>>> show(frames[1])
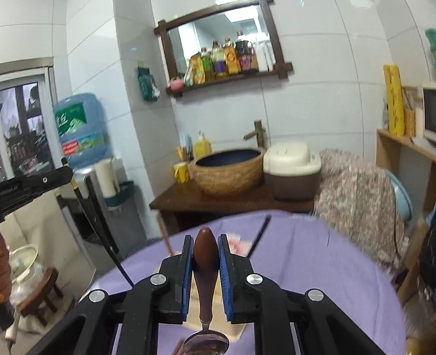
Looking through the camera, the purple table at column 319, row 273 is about 39.1 centimetres away.
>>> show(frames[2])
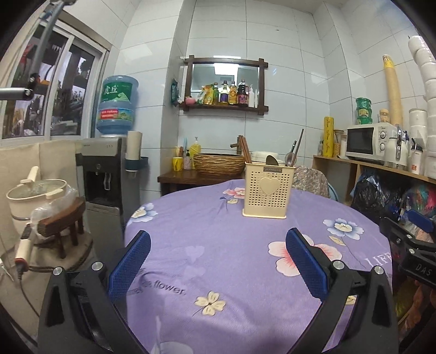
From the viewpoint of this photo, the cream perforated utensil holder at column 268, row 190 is 45.2 centimetres away.
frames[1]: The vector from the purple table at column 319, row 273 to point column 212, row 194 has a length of 63.3 centimetres.
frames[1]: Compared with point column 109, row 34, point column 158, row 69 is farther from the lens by 35.3 centimetres.
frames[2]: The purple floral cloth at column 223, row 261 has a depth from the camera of 27.2 centimetres.
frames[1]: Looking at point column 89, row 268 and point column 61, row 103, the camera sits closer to point column 61, row 103.
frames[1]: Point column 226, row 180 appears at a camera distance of 85.8 centimetres.
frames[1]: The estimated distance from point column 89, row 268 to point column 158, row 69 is 139.2 centimetres.
